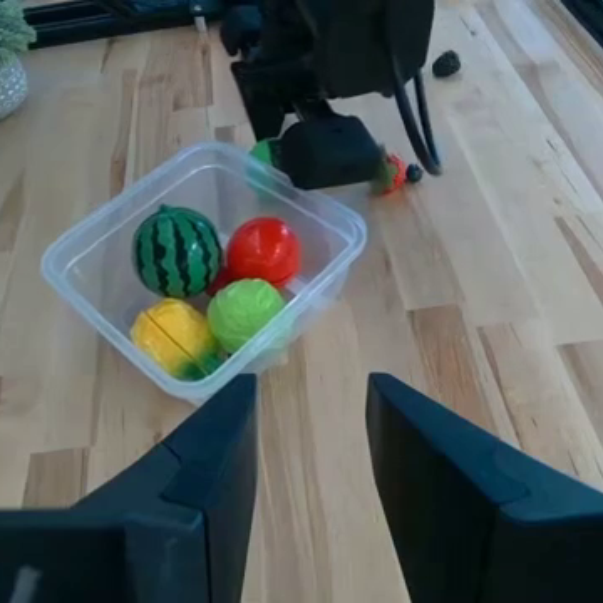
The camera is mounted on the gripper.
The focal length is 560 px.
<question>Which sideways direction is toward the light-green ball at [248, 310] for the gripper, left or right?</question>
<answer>left</answer>
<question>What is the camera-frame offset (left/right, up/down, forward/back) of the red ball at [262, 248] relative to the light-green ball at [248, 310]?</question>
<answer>right 0.3 inches, then up 1.7 inches, then forward 1.4 inches</answer>
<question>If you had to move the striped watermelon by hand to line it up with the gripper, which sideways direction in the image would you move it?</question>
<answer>right</answer>
